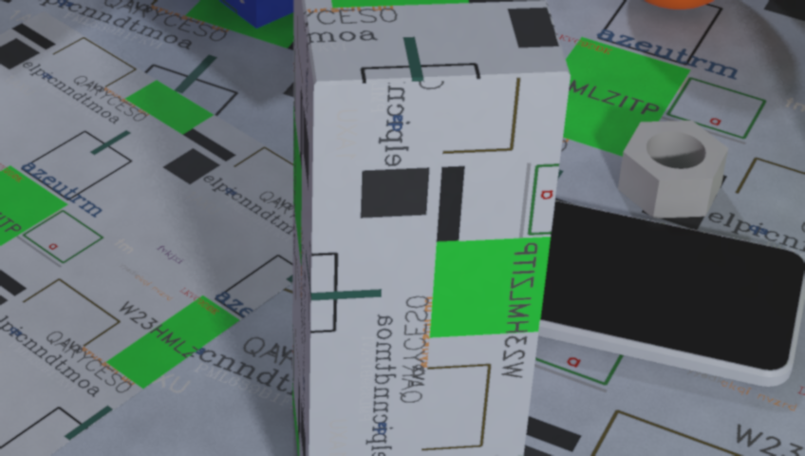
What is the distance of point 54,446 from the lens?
67.3cm

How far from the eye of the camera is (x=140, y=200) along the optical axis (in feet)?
2.543

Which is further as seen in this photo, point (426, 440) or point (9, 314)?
point (9, 314)

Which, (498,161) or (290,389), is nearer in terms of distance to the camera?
(498,161)

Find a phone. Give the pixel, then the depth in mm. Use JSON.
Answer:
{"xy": [672, 294], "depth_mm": 734}

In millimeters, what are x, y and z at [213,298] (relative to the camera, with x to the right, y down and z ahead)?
(-73, 27, 733)

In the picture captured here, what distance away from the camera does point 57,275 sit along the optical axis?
739 millimetres

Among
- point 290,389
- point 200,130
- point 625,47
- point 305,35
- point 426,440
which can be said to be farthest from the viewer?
point 625,47

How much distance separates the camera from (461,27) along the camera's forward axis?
0.537 metres

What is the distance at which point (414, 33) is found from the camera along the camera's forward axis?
0.533m

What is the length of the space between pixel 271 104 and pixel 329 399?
0.846 feet

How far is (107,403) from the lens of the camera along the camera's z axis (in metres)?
0.689

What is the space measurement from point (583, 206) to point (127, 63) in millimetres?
220

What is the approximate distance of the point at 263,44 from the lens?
862mm

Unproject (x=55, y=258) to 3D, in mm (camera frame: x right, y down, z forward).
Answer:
(-137, 12, 747)

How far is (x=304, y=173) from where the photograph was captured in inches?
22.43

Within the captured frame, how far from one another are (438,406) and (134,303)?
0.565 feet

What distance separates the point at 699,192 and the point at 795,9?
0.169 meters
